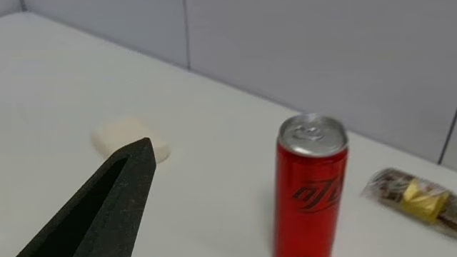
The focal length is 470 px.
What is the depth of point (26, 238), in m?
0.449
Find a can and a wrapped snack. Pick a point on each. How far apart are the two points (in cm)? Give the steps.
Can: pixel (310, 213), depth ≈ 36.8 cm
Wrapped snack: pixel (425, 202), depth ≈ 48.8 cm
Gap across the image ≈ 12.6 cm
Depth gap = 48.8 - 36.8 = 12.0 cm
Total distance = √(gap across the image² + depth gap²) = √(12.6² + 12.0²) = 17.4 cm
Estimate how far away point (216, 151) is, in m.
0.575
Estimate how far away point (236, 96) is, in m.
0.675
